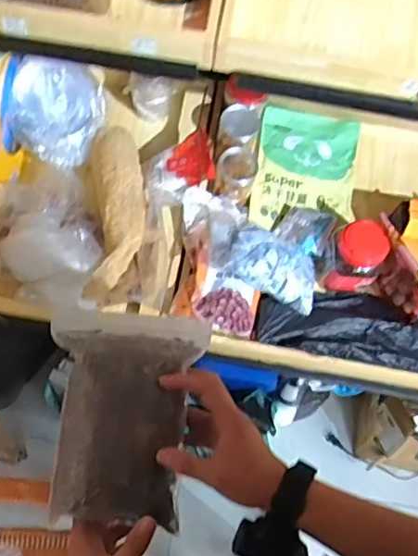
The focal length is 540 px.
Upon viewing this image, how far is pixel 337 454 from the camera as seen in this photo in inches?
67.23

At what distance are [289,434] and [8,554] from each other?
104.2 cm

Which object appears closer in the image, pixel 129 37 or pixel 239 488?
pixel 239 488

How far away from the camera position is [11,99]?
1.12 m

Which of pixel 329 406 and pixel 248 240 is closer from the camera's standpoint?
pixel 248 240

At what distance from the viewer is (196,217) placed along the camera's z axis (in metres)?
1.19

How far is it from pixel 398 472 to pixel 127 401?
56.36 inches

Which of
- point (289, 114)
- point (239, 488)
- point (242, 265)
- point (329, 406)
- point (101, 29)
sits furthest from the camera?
point (329, 406)

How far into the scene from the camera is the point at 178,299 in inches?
42.44

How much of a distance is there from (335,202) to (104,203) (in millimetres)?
533

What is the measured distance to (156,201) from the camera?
1148mm

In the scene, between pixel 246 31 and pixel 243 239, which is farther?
pixel 243 239

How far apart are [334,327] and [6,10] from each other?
0.81 m

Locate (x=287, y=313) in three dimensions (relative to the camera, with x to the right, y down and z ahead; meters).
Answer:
(0.160, 0.074, 1.126)

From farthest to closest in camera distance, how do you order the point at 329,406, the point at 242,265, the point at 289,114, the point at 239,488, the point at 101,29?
the point at 329,406
the point at 289,114
the point at 242,265
the point at 101,29
the point at 239,488

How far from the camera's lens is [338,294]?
1211mm

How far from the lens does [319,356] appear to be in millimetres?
1084

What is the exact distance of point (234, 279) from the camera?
110.7cm

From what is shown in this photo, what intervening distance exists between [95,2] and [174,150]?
390 millimetres

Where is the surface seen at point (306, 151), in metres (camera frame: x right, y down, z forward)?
(0.232, -0.301, 1.366)

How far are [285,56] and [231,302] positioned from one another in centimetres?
43.9

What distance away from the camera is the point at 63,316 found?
3.444 feet

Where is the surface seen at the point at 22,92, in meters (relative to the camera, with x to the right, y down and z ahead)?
(-0.381, -0.375, 1.129)
